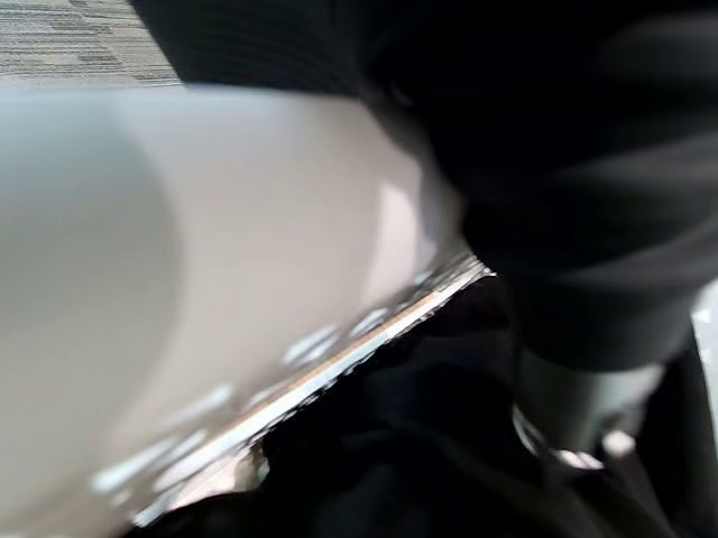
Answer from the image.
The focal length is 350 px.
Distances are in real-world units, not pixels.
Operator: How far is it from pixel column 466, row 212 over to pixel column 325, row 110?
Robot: Approximately 31 mm.
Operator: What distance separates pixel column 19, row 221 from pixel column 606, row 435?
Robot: Roughly 107 mm in a straight line.
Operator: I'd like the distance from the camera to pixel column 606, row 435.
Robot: Maybe 81 mm.
